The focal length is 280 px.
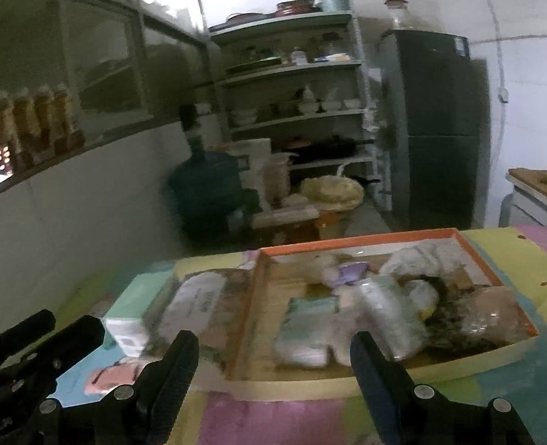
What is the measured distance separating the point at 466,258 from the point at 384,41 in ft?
6.161

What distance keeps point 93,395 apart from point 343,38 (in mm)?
2352

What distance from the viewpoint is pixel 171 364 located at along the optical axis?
85mm

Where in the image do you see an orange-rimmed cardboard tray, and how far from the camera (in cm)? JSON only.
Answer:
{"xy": [356, 241], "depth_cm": 39.0}

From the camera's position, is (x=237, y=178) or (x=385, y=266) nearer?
(x=385, y=266)

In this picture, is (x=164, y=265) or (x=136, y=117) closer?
(x=164, y=265)

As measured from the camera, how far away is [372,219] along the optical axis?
3.817 feet

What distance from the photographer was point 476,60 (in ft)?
4.585

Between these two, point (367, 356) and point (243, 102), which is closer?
point (367, 356)

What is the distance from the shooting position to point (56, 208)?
1.555ft

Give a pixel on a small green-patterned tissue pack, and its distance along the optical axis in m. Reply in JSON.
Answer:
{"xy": [310, 310], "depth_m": 0.274}

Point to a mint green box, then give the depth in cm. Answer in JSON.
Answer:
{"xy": [141, 296], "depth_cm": 29.3}

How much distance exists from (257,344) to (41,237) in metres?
0.481

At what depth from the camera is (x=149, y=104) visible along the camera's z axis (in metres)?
1.119

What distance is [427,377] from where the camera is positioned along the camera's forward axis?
7.16 inches

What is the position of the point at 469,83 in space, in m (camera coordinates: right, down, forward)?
(1.303, -1.000, 1.408)

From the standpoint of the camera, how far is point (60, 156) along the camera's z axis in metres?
0.495

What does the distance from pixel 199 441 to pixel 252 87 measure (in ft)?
7.199

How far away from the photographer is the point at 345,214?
1.246 m

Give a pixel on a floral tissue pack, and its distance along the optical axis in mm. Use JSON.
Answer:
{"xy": [196, 301], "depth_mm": 279}

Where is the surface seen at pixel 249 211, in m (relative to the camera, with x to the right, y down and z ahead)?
(-0.095, -0.045, 1.125)
